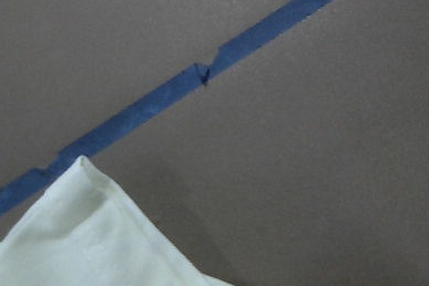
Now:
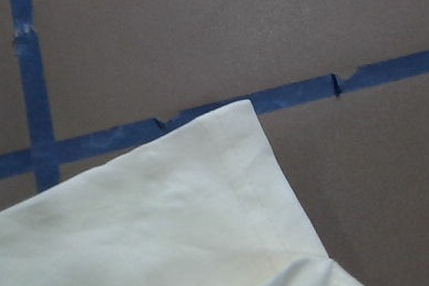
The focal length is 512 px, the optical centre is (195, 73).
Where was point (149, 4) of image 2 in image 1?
[8, 57]
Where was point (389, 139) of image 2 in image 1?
[264, 110]
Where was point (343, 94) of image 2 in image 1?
[208, 82]
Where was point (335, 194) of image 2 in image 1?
[222, 184]
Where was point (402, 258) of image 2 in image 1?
[302, 227]
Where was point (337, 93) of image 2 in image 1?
[203, 82]
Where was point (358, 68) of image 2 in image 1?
[219, 49]
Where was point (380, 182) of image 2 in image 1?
[264, 156]
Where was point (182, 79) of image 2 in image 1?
[53, 119]
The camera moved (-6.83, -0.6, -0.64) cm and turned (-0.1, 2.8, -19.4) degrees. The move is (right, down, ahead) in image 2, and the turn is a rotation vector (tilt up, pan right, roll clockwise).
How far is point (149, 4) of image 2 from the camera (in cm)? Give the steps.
Match in image 1: (8, 57)
Lens distortion: small
With the camera's turn undone = (8, 57) rotated by (0.1, -2.8, 19.4) degrees = (-4, -11)
Disparity in x = -4 − 149 = -153 px
Pixels from centre = -4 − 195 = -199 px
Depth = (focal length × move right − pixels from centre × move ahead) / disparity = (512 × (-6.83) − (-199) × (-0.64)) / (-153) = (-3496.96 − 127.36) / (-153) = -3624.32 / (-153) = 23.7 cm
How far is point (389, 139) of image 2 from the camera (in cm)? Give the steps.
Match in image 1: (264, 110)
Lens distortion: small
With the camera's turn undone = (264, 110) rotated by (0.1, -2.8, 19.4) degrees = (223, 125)
Disparity in x = 223 − 389 = -166 px
Pixels from centre = 223 − 195 = 28 px
Depth = (focal length × move right − pixels from centre × move ahead) / disparity = (512 × (-6.83) − 28 × (-0.64)) / (-166) = (-3496.96 − (-17.92)) / (-166) = -3479.04 / (-166) = 21.0 cm
